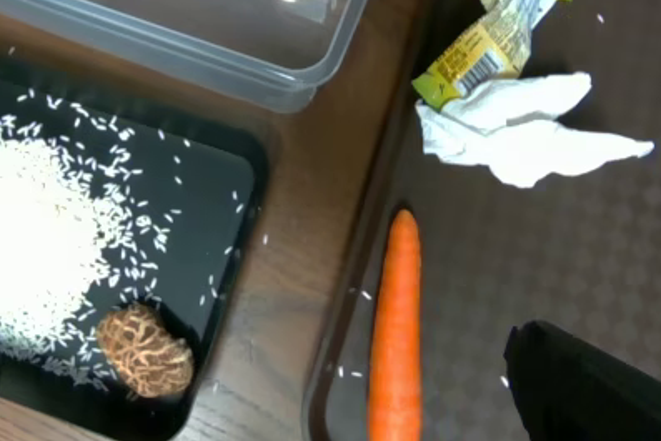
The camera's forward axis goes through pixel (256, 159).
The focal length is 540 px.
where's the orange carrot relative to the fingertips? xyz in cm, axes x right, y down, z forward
[7.8, 10.2, 20.6]

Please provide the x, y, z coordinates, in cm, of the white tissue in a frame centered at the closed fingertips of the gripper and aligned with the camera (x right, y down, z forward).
[14.4, -5.1, 23.0]

